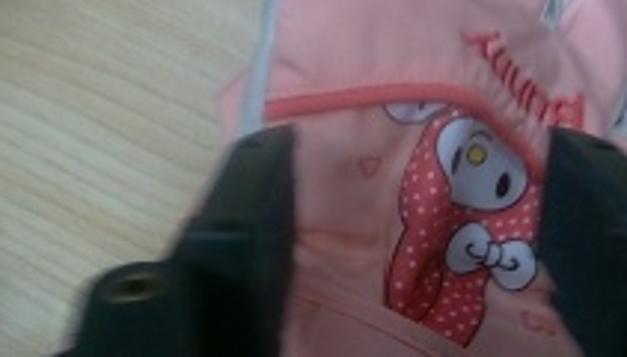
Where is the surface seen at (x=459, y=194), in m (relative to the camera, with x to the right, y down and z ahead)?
(0.028, 0.003, 0.124)

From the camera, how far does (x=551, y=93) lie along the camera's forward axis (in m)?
0.127

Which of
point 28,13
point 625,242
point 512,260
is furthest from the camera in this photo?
point 28,13

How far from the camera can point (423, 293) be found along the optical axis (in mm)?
118

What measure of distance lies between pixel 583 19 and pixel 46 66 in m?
0.188

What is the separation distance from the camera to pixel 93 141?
228mm

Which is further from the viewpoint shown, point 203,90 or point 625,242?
point 203,90

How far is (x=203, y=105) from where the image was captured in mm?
225

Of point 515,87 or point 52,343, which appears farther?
point 52,343

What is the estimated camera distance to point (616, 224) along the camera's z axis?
0.071 metres

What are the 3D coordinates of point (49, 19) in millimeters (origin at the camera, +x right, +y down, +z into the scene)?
(-100, -61, 250)

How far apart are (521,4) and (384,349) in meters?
0.080

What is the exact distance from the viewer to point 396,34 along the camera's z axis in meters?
0.128

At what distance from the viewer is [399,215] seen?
4.33 inches

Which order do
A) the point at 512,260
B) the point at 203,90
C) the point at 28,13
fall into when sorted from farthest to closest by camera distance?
the point at 28,13
the point at 203,90
the point at 512,260

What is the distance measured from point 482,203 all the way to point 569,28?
5.2 cm

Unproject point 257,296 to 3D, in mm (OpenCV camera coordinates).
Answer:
(-6, 13, 71)

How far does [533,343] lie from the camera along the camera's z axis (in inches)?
4.05

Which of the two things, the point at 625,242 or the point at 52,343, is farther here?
the point at 52,343

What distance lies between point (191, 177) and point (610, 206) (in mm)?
161

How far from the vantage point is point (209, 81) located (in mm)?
228

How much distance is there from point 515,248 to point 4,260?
170mm
